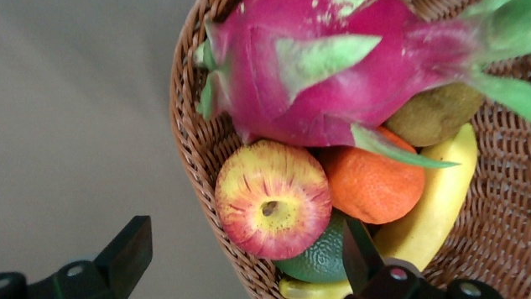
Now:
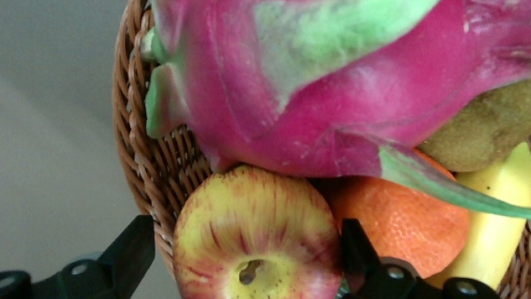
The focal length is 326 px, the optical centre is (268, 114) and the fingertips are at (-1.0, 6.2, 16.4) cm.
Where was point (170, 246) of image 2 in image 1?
[209, 199]
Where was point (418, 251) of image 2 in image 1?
[384, 200]
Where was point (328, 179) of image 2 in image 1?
[321, 148]
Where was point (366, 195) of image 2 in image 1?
[349, 161]
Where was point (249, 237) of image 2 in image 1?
[269, 184]
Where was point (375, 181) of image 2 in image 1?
[354, 151]
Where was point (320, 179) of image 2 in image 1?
[315, 147]
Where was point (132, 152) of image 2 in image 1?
[182, 131]
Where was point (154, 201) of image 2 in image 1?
[198, 165]
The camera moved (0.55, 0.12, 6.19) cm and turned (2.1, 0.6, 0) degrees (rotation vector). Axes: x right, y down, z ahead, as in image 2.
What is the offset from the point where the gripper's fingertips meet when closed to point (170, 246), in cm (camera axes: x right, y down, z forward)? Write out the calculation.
In image 1: (209, 199)
Lens distortion: small
With the camera's turn undone = (209, 199) rotated by (-2.1, -0.6, 0) degrees = (205, 212)
Shift in x = 205 − 170 = 35 px
Pixels from centre = 205 − 268 = -63 px
Depth = (focal length × move right − pixels from centre × move ahead) / shift = (326 × 0.55 − (-63) × 6.19) / 35 = (179.3 − (-389.97)) / 35 = 569.27 / 35 = 16.3 cm
Right of the camera = (x − centre x) × depth / focal length = (170 − 268) × 16.3 / 326 = -4.9 cm
Down from the camera = (y − centre y) × depth / focal length = (246 − 114) × 16.3 / 326 = 6.6 cm
Offset = (right, down, depth) − fingertips = (-4.9, 6.6, 16.3) − (-1.0, 6.2, 16.4) = (-3.9, 0.4, -0.1) cm
Between the fingers? maybe
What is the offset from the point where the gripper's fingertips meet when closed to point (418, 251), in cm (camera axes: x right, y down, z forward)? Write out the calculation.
In image 1: (384, 200)
Lens distortion: small
With the camera's turn undone = (384, 200) rotated by (-2.1, -0.6, 0) degrees = (381, 213)
Shift in y = 213 − 251 = -38 px
Pixels from centre = 213 − 114 = 99 px
Depth = (focal length × move down − pixels from centre × move ahead) / shift = (326 × 0.12 − 99 × 6.19) / (-38) = (39.12 − 612.81) / (-38) = -573.69 / (-38) = 15.1 cm
Right of the camera = (x − centre x) × depth / focal length = (418 − 268) × 15.1 / 326 = 6.9 cm
Down from the camera = (y − centre y) × depth / focal length = (251 − 114) × 15.1 / 326 = 6.3 cm
Offset = (right, down, depth) − fingertips = (6.9, 6.3, 15.1) − (-1.0, 6.2, 16.4) = (7.9, 0.1, -1.3) cm
Between the fingers? no
